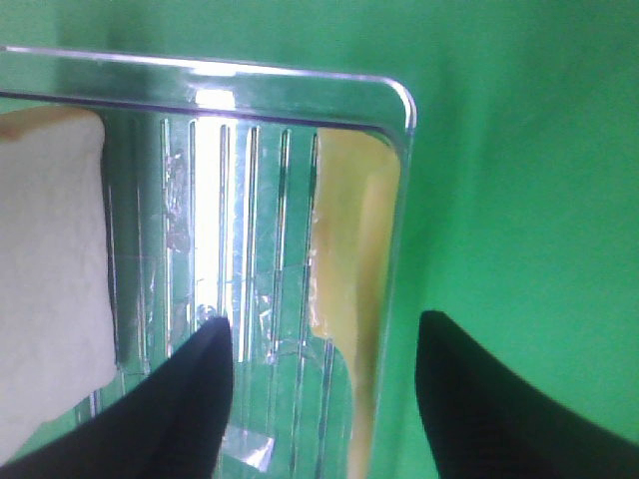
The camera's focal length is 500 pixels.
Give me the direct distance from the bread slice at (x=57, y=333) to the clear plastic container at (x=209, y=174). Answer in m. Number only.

0.071

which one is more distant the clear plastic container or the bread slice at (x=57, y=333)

clear plastic container

